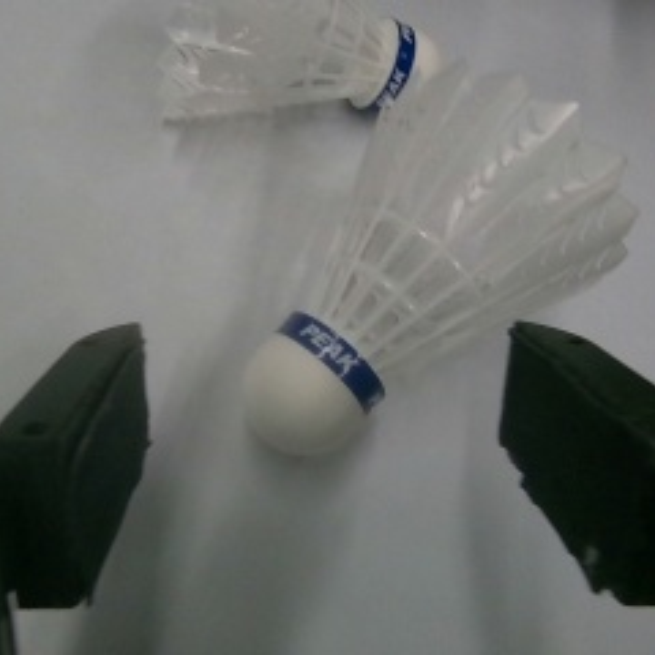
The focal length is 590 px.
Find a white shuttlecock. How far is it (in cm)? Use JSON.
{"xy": [487, 225], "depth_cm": 11.4}
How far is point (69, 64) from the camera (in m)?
0.18
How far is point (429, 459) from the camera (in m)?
0.14
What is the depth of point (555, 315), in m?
0.16
